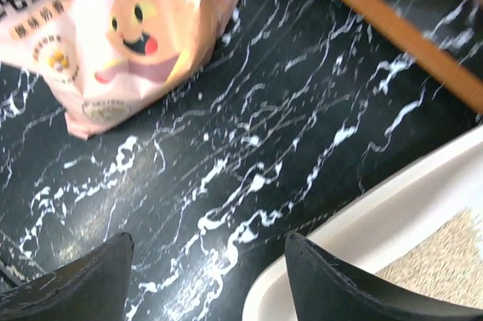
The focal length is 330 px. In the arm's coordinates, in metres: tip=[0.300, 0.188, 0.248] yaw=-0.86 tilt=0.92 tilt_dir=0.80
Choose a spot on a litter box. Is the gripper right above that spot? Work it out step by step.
Litter box: pixel (376, 229)
Where the gripper would land: (236, 224)
Gap right in the picture ≈ 0.134 m
Gap up in the picture ≈ -0.003 m
Picture right, in the arm's axes = (cos(yaw), sin(yaw)) = (cos(-0.86), sin(-0.86)) = (0.652, -0.758)
Picture up, in the arm's axes = (-sin(yaw), cos(yaw)) = (0.758, 0.652)
Move = gap right · picture right + gap up · picture up = 0.134 · (0.652, -0.758) + (-0.003) · (0.758, 0.652) = (0.085, -0.104) m
Target = tip + move = (0.300, 0.188) + (0.085, -0.104) = (0.385, 0.084) m
Distance to move = √(0.085² + (-0.104)²) = 0.134 m
Lined up (within 0.02 m)? 0.134 ≥ 0.02, so no
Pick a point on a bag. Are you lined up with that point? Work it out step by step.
Bag: pixel (110, 51)
Where the gripper would land: (236, 224)
Gap right in the picture ≈ -0.107 m
Gap up in the picture ≈ 0.159 m
Picture right, in the arm's axes = (cos(yaw), sin(yaw)) = (cos(-0.86), sin(-0.86)) = (0.652, -0.758)
Picture up, in the arm's axes = (-sin(yaw), cos(yaw)) = (0.758, 0.652)
Move = gap right · picture right + gap up · picture up = -0.107 · (0.652, -0.758) + 0.159 · (0.758, 0.652) = (0.051, 0.185) m
Target = tip + move = (0.300, 0.188) + (0.051, 0.185) = (0.351, 0.373) m
Distance to move = √(0.051² + 0.185²) = 0.192 m
Lined up (within 0.02 m)? 0.192 ≥ 0.02, so no
